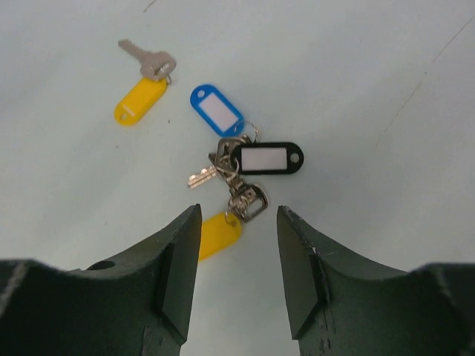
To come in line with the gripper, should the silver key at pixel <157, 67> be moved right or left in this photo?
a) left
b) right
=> b)
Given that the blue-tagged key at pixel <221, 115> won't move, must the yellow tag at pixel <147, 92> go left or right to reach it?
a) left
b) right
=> b)
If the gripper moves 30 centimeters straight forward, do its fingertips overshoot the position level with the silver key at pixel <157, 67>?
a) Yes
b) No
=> a)
